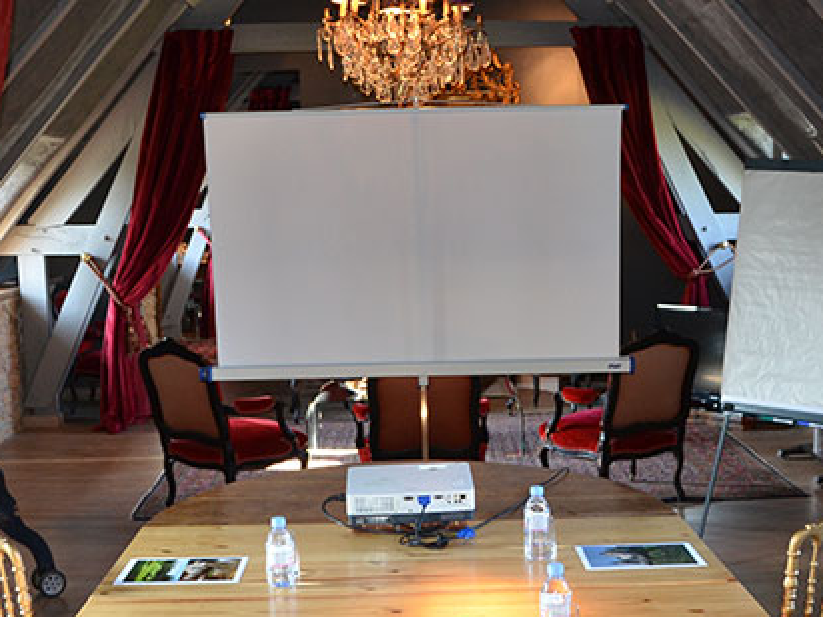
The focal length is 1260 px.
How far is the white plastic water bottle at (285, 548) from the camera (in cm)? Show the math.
Edge pixels: (281, 516), (284, 589)
Real span ≈ 16.5 cm
Span in the image = √((284 - 281)² + (589 - 516)²) = 73 px
Depth = focal length × real span / span in the image = 1260 × 16.5 / 73 = 284.8 cm
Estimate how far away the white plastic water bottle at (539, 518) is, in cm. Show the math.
Edge pixels: (538, 484), (540, 561)
Real span ≈ 18.5 cm
Span in the image = √((540 - 538)² + (561 - 484)²) = 77 px
Depth = focal length × real span / span in the image = 1260 × 18.5 / 77 = 302.7 cm
